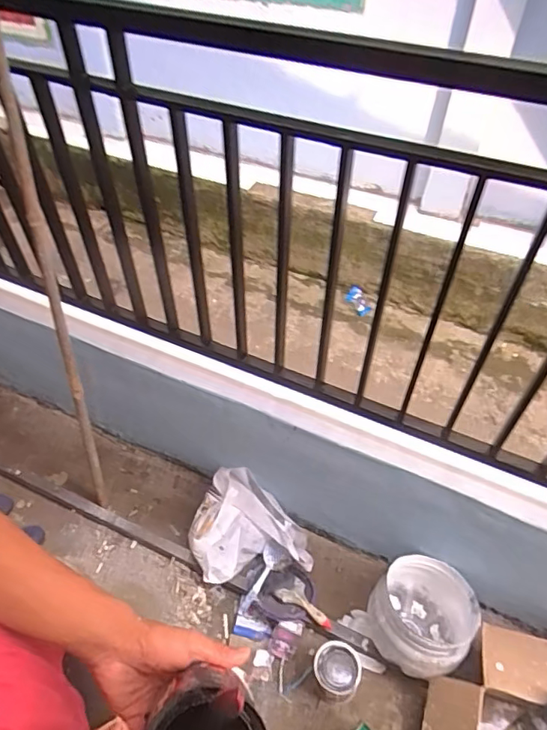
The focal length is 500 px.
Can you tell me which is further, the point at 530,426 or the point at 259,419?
the point at 530,426

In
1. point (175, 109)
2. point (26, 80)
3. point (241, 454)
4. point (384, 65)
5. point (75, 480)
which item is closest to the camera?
point (384, 65)

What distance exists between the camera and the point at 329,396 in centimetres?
114.4

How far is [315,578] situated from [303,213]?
64.30 inches

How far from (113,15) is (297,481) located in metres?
1.088

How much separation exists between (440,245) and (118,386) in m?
1.395

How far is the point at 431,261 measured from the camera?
2148 mm

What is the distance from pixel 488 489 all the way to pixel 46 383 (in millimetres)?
1440

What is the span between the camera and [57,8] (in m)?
0.830

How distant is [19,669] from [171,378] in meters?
0.902

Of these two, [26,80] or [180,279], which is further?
[180,279]

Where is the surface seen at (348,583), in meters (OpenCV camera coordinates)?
(0.214, 0.620, 1.414)

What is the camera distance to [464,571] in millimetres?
1263

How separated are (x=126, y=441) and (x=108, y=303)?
58.2 centimetres

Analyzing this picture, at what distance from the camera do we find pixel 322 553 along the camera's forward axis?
58.92 inches

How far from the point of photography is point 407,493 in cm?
117.4

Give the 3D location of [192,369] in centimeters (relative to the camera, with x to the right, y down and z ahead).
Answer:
(-21.6, 1.3, 133.8)

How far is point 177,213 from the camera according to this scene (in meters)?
2.709

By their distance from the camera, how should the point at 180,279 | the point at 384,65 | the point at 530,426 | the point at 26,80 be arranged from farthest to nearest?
the point at 180,279 > the point at 530,426 > the point at 26,80 > the point at 384,65

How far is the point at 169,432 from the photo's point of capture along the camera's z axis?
153.0 cm

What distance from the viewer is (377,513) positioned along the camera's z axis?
126.7cm

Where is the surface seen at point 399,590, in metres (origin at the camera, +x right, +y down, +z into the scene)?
(0.352, 0.630, 1.391)

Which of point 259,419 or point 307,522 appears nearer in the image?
point 259,419
